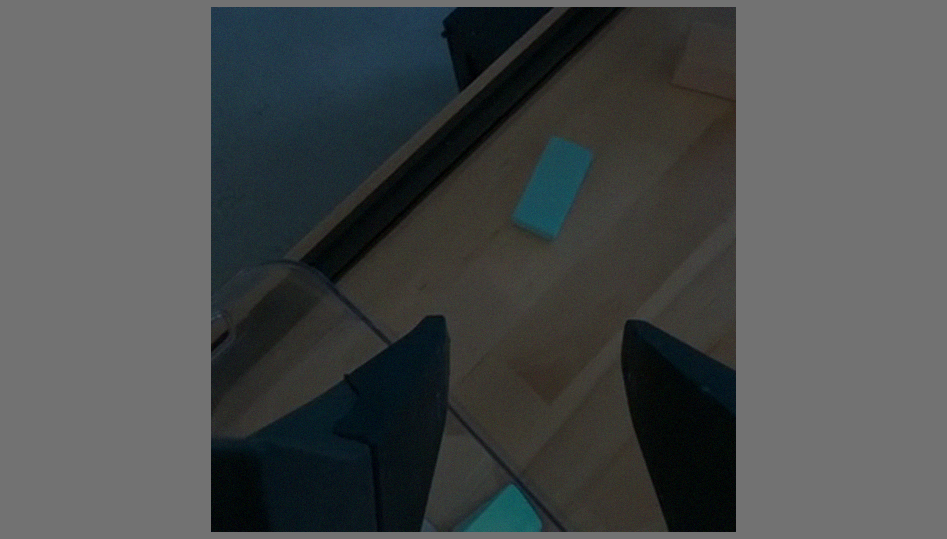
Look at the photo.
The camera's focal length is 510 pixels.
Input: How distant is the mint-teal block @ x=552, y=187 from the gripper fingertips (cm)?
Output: About 22.2 centimeters
